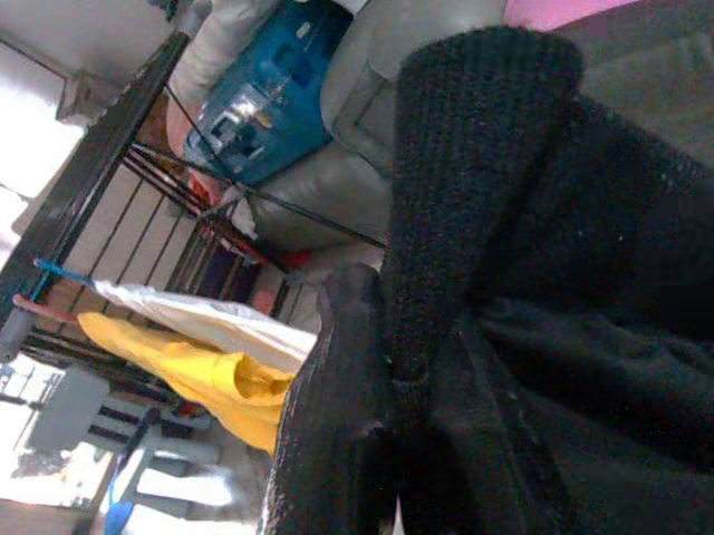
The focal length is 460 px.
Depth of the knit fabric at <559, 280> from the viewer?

approximately 3.7 in

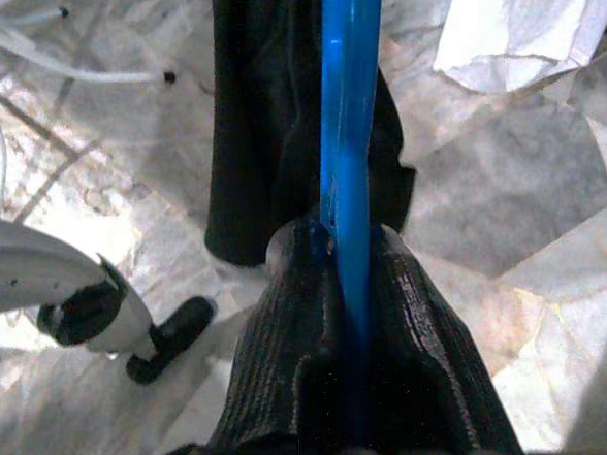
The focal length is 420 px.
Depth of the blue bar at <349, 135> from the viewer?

approximately 2.8 in

